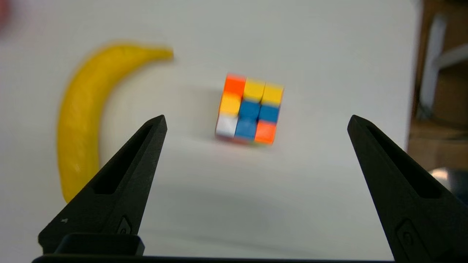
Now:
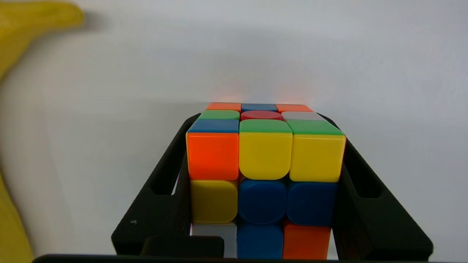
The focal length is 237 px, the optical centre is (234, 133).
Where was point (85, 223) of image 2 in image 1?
hidden
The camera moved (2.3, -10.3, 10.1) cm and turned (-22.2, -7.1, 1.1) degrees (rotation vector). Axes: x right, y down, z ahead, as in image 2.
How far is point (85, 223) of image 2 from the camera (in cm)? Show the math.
Same point in image 1: hidden, so can't triangulate
Depth by eye: about 14.9 cm
